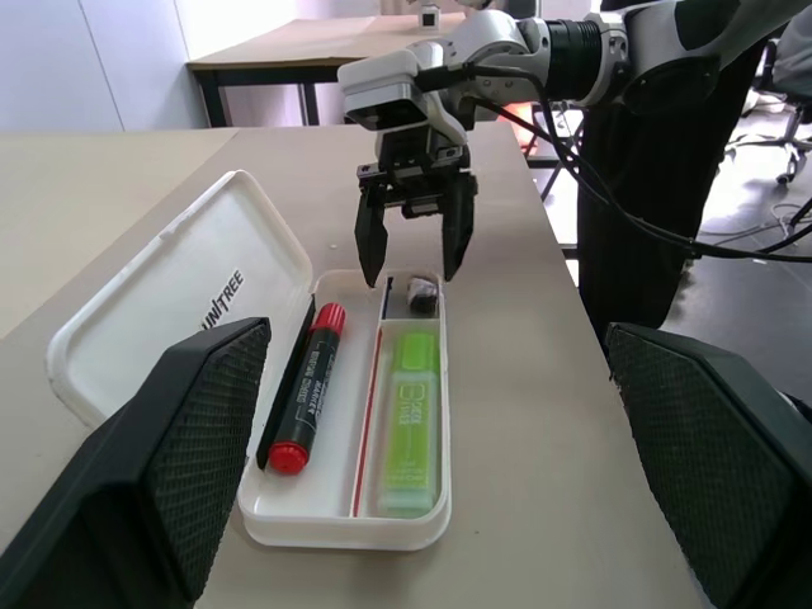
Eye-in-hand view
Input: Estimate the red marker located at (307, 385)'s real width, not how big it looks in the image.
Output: about 0.6 inches
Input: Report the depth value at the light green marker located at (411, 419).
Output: about 9.7 inches
